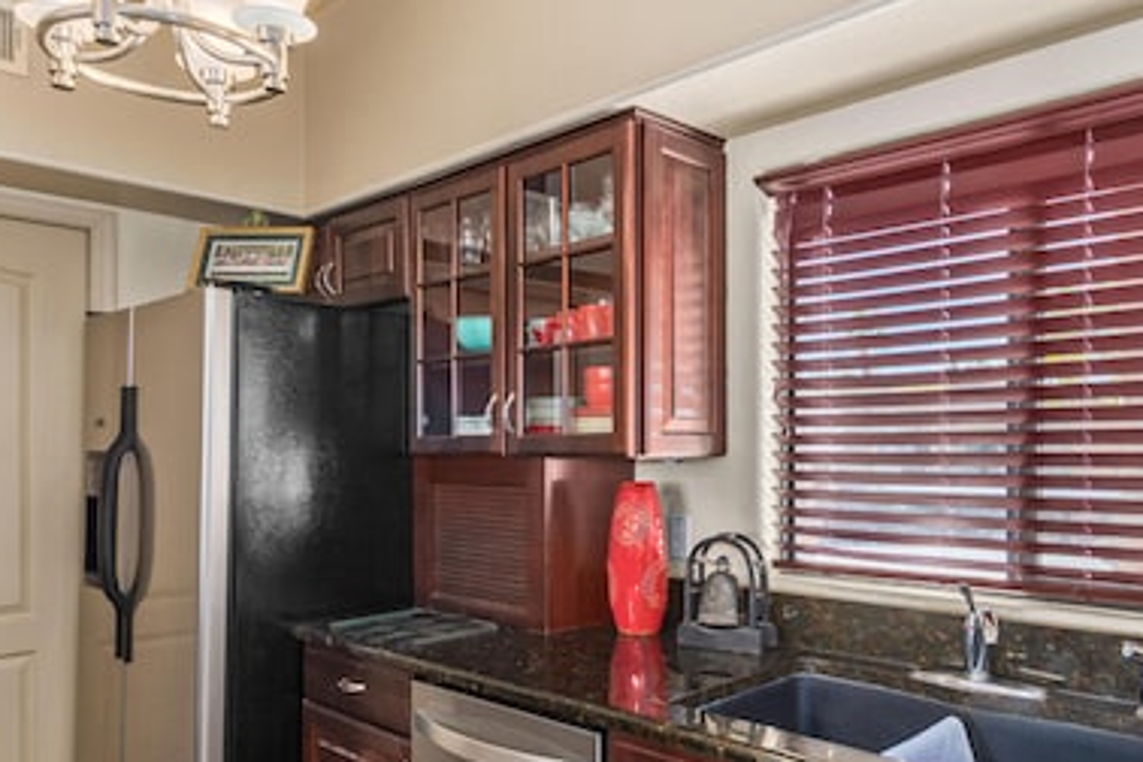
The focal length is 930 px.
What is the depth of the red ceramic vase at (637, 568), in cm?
232.6
